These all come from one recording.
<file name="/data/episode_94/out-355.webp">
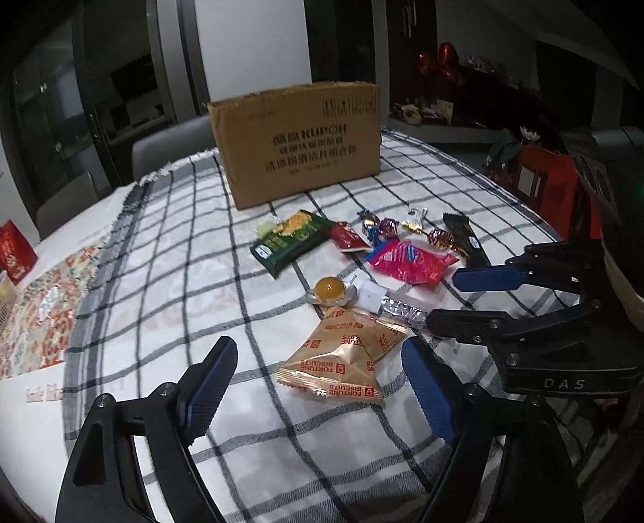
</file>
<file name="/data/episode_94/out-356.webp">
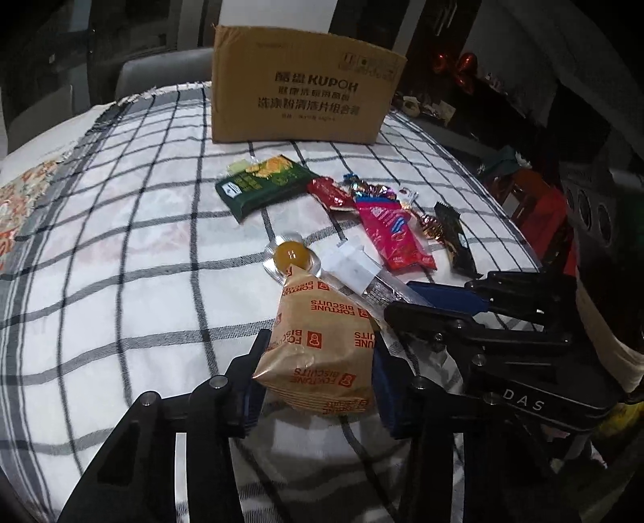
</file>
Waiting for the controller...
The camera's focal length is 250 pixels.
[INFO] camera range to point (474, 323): 10.6 centimetres
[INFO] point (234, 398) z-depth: 7.2 centimetres
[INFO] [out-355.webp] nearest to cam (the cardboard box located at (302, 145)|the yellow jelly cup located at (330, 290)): the yellow jelly cup
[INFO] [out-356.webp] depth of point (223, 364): 12.8 centimetres
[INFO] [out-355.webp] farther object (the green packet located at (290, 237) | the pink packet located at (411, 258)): the green packet
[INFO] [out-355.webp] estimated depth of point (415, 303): 19.5 centimetres
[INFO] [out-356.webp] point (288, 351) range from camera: 8.7 centimetres
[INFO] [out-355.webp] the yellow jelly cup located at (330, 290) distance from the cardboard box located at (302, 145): 20.8 centimetres
